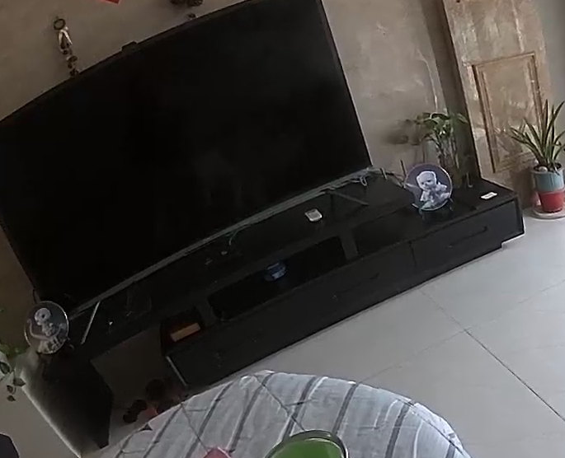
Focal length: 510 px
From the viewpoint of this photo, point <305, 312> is 197 cm away.
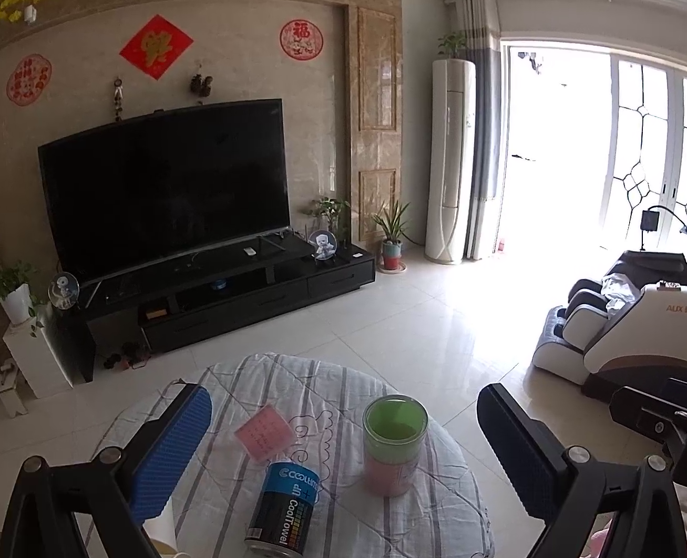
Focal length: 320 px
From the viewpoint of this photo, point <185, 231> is 169 cm away.
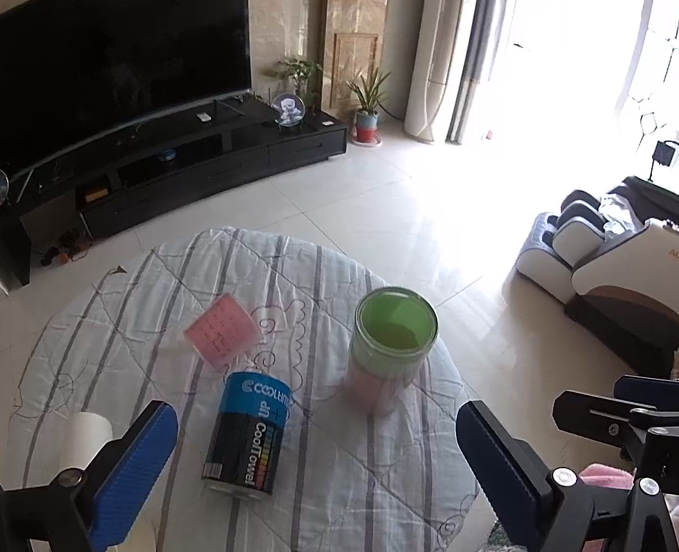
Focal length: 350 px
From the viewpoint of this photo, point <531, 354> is 130 cm away.
